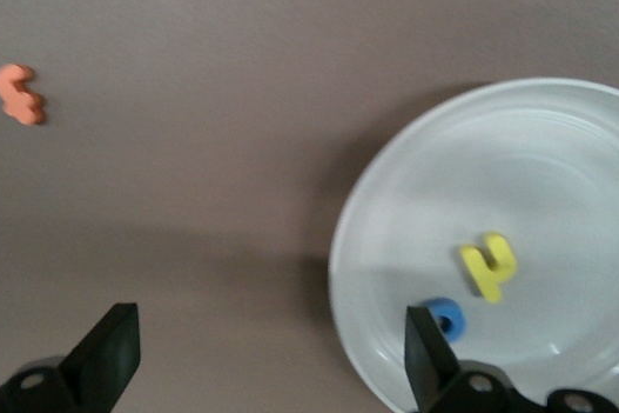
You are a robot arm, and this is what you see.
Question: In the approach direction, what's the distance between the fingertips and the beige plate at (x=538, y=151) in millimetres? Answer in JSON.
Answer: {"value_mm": 75}

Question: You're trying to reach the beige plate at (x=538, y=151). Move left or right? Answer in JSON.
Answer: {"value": "right"}

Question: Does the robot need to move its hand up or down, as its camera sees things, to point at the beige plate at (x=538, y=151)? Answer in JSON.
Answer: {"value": "up"}

